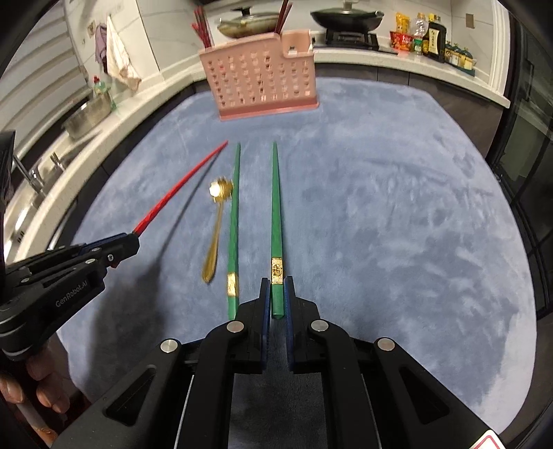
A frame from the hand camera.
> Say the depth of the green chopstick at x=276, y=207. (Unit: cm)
21
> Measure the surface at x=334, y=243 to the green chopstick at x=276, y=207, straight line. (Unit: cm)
7
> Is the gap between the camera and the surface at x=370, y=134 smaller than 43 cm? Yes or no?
Yes
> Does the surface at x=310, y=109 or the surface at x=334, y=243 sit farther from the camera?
surface at x=310, y=109
